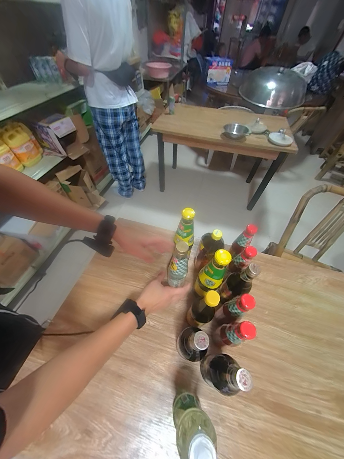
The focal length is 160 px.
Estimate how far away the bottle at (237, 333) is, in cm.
41.8
